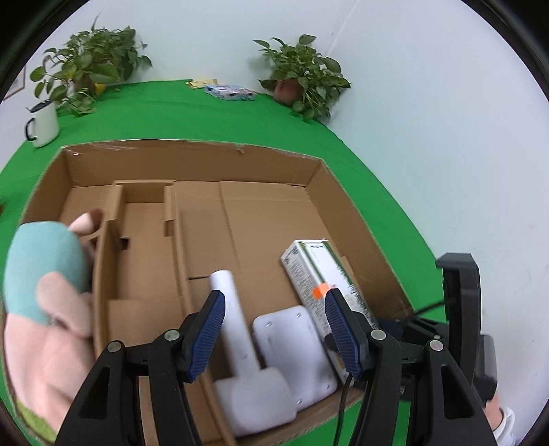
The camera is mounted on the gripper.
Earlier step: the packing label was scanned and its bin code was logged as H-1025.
Please report the distance between the lens and the medicine box at 319,278. Roughly is fine.
roughly 26 centimetres
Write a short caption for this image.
A black gripper reaching into a cardboard box of assorted items.
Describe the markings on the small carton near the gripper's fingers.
It is mostly white with a green stripe and an orange patch.
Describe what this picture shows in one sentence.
A black gripper reaches into an open cardboard box holding a soft toy, white objects and a small carton, on a green surface with potted plants behind it.
What distance is there between the point at 103,274 and the point at 295,350? Roughly is fine.
roughly 21 centimetres
How far from the camera would you say the point at 103,274 is? Roughly is fine.
roughly 15 centimetres
Which one is closer to the lens, the point at 295,350 or the point at 192,154, in this image?
the point at 295,350
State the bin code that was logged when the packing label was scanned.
H-1025
